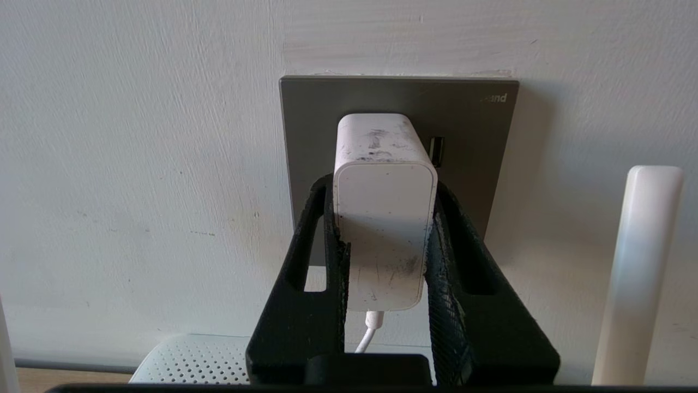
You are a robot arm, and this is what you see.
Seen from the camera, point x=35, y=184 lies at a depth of 17cm.
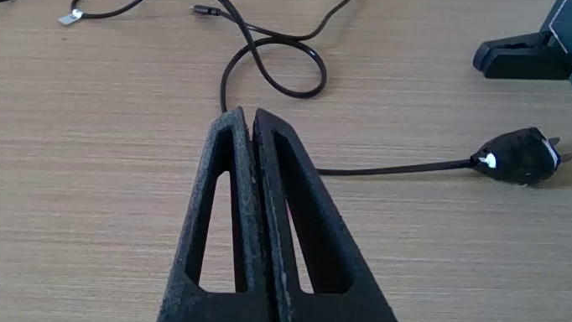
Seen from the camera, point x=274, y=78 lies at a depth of 37cm.
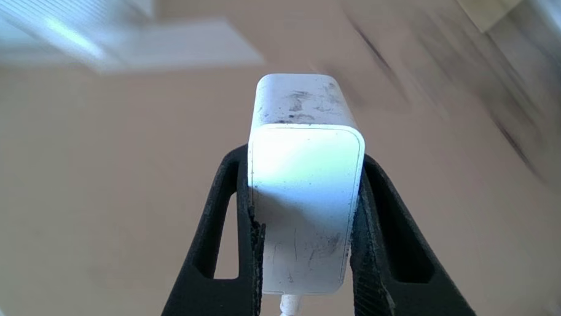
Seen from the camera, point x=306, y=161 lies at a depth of 11cm.
